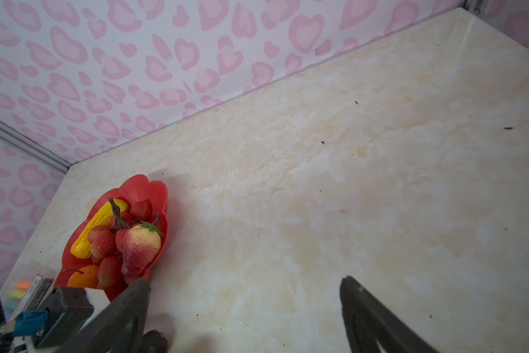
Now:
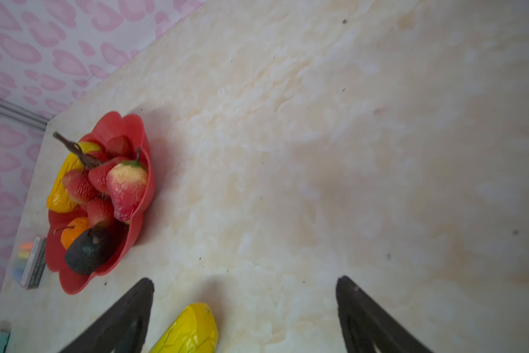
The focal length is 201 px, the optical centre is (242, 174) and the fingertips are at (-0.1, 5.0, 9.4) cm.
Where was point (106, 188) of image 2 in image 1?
[123, 246]
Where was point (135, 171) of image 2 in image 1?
[151, 235]
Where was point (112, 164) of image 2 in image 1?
[133, 225]
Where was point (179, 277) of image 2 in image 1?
[176, 331]
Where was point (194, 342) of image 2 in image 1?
out of view
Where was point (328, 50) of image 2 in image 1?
[310, 160]
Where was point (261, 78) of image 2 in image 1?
[262, 169]
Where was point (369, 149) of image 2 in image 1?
[337, 238]
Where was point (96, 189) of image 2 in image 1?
[116, 248]
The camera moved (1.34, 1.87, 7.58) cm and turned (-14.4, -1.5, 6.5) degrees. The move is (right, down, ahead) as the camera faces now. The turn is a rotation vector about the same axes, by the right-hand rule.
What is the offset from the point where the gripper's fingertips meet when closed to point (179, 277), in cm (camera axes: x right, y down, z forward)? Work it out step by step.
Same point in image 1: (176, 331)
Lens distortion: small, but non-square pixels can throw off triangulation
Estimated depth ≈ 24.8 cm
Right of the camera ≈ -7.8 cm
Down from the camera ≈ 11.9 cm
From the fingertips = (right, down, depth) − fingertips = (-7.8, 11.9, 24.8) − (-0.1, 5.0, 9.4) = (-7.7, 6.9, 15.4) cm
Would closing now pinch that exact spot? no
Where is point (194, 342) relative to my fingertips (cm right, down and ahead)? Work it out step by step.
Same point in image 1: out of view, so can't triangulate
Estimated depth ≈ 17.2 cm
Right of the camera ≈ -4.1 cm
Down from the camera ≈ 13.5 cm
From the fingertips = (right, down, depth) − fingertips = (-4.1, 13.5, 17.2) − (-0.1, 5.0, 9.4) = (-4.0, 8.5, 7.8) cm
Would closing now pinch that exact spot? no
